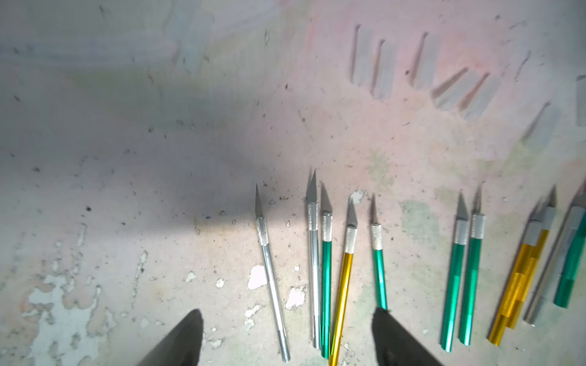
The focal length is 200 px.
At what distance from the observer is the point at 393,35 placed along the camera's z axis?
163 mm

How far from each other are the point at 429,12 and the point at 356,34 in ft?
0.211

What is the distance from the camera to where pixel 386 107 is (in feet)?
0.547

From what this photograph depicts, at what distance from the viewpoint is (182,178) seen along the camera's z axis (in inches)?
5.97

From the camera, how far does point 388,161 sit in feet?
0.559

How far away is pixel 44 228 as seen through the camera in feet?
0.470

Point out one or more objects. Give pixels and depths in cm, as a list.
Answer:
- silver knife (269, 269): 16.5 cm

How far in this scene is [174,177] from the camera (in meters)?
0.151

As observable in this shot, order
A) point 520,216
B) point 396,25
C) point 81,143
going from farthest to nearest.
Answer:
1. point 520,216
2. point 396,25
3. point 81,143

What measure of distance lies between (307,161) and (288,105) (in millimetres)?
43

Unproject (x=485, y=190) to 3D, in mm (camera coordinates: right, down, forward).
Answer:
(178, -3, 184)

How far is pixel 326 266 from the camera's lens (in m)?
0.165

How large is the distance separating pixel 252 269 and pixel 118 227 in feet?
0.335

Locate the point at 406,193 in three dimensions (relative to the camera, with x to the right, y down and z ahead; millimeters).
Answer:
(101, -1, 175)

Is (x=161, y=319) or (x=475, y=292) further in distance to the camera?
(x=475, y=292)

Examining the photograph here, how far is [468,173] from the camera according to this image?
0.180m

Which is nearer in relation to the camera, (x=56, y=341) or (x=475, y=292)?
(x=56, y=341)

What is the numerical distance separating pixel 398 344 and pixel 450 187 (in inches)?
6.32
